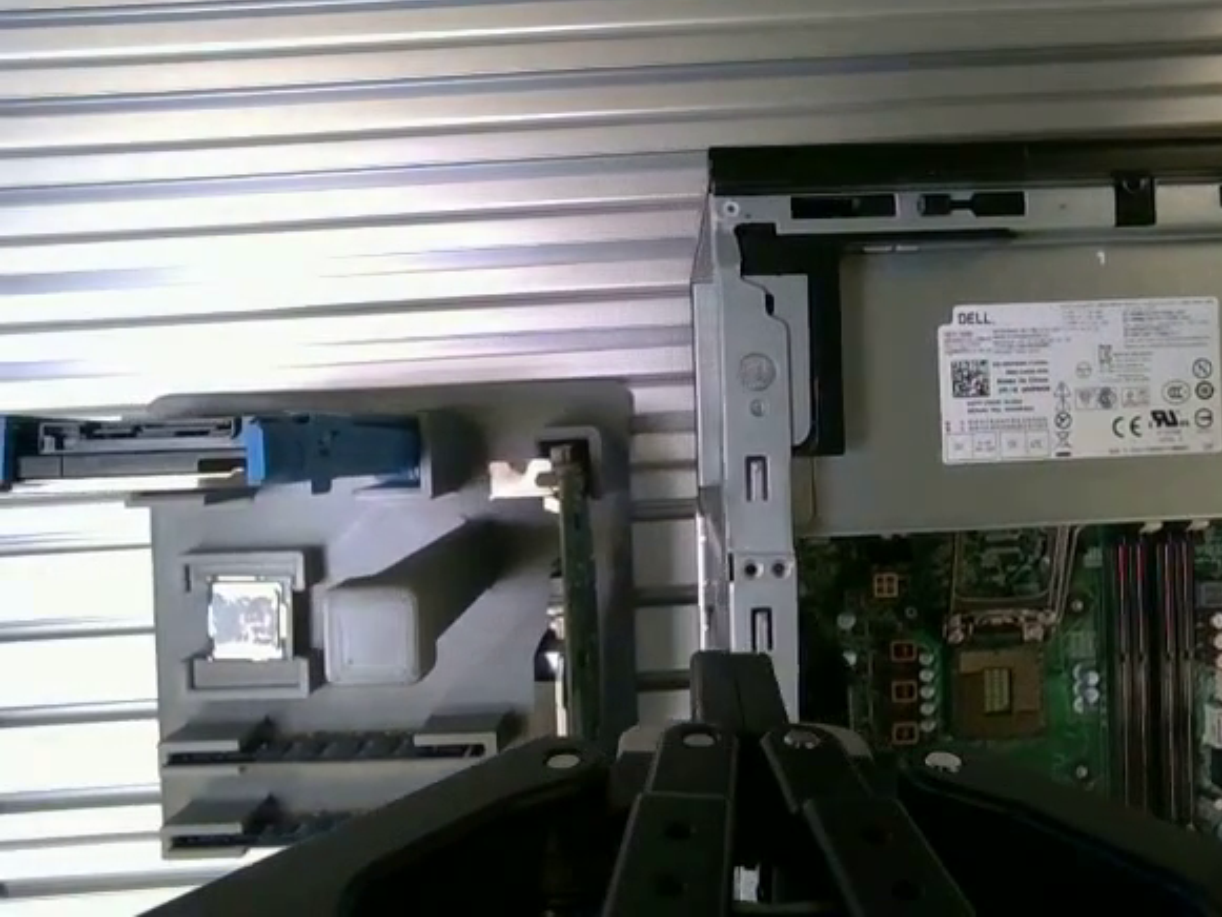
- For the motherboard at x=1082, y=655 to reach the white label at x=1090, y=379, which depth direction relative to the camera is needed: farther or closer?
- Closer
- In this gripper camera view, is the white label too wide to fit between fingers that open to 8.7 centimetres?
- Nope
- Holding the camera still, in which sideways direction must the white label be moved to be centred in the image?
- Left
